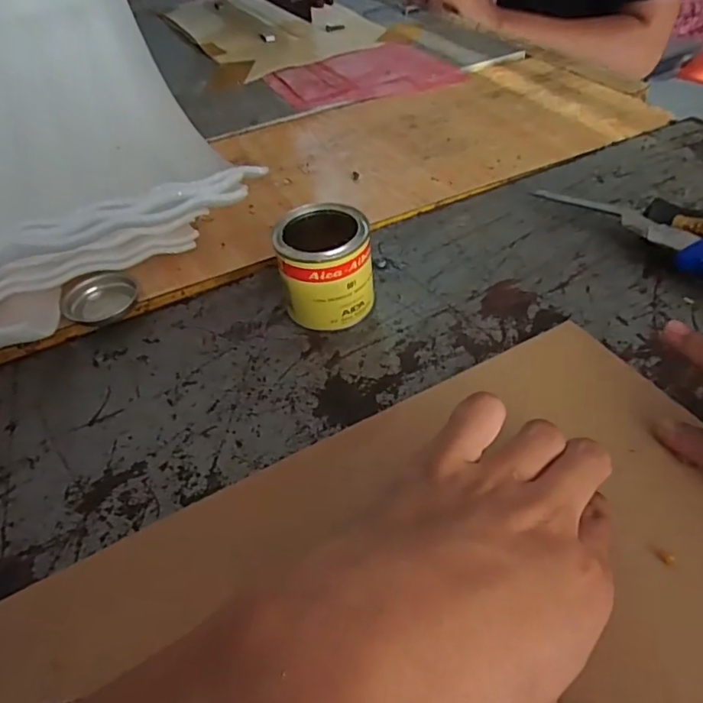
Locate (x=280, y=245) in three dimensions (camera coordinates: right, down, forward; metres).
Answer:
(-0.041, -0.060, 0.316)

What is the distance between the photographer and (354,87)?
61.7 cm

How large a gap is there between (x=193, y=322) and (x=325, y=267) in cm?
10.8

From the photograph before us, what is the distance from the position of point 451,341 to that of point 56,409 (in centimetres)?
23.2

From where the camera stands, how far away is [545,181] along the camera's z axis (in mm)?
440

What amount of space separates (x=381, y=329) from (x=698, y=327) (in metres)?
0.182

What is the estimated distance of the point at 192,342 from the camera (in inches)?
13.68

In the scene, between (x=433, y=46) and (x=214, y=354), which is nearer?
(x=214, y=354)

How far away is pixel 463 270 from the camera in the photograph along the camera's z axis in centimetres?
37.2

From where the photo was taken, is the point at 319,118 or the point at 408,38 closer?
the point at 319,118

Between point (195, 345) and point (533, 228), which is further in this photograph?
point (533, 228)

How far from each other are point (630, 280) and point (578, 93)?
306mm

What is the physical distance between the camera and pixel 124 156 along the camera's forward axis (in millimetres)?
411

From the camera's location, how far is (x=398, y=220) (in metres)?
0.420

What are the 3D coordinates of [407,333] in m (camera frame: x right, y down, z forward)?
(0.034, -0.011, 0.336)

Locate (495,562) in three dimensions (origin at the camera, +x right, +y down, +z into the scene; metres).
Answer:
(0.038, 0.056, 0.148)

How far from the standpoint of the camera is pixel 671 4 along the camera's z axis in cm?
85.1

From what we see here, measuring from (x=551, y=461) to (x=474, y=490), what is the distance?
1.55 inches

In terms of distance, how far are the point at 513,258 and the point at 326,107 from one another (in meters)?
0.317

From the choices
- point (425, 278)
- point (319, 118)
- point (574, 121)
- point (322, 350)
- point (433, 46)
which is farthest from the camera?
point (433, 46)

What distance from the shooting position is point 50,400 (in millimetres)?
324

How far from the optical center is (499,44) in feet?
2.221

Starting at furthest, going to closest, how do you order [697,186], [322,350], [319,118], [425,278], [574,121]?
[319,118]
[574,121]
[697,186]
[425,278]
[322,350]
